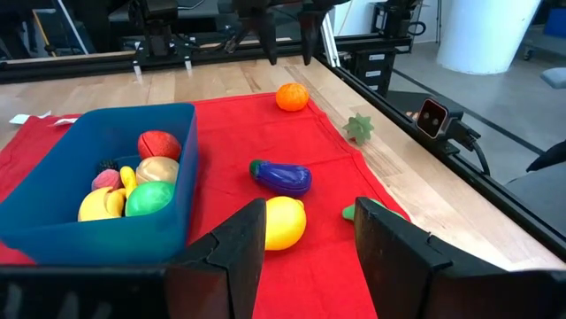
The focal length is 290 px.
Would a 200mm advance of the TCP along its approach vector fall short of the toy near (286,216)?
No
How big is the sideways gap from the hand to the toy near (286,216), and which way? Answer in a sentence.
It comes to 10mm left.
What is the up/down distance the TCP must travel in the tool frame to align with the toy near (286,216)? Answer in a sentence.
Shift 67mm down to line up.
